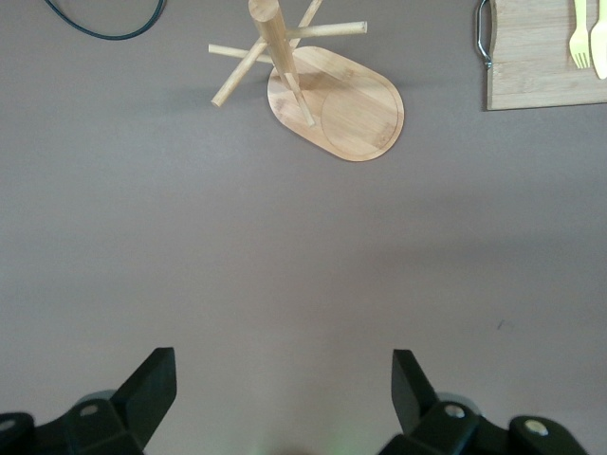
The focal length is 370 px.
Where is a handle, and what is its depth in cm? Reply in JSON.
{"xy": [479, 24], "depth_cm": 54.7}
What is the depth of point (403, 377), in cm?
13.1
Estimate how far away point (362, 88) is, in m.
0.562
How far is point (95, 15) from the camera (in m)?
0.565
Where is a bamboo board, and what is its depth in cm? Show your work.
Location: (357, 109)
Edge pixels: (315, 143), (356, 62)
Size in the image = √((356 - 315)² + (143 - 62)²) = 91 px
Actual size ≈ 13.6 cm
Depth = focal length · actual size / size in the image = 370 · 13.6 / 91 = 55.3 cm
